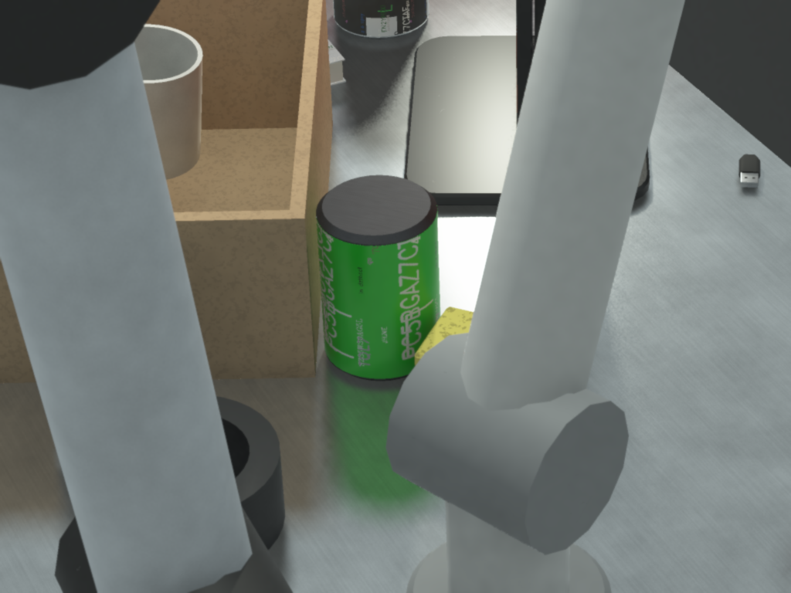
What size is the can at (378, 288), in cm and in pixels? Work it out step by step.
Actual span ≈ 12.7 cm
Endpoints: (375, 175), (382, 380)
Span in the image = √((382 - 375)² + (380 - 175)²) = 205 px
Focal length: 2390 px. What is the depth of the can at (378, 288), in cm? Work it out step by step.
Depth = focal length · actual span / span in the image = 2390 · 12.7 / 205 = 148.1 cm
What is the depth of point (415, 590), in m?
1.28
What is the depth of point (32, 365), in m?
1.02
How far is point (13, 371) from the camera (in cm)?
149.6
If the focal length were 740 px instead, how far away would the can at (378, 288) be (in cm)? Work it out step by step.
Depth = focal length · actual span / span in the image = 740 · 12.7 / 205 = 45.8 cm
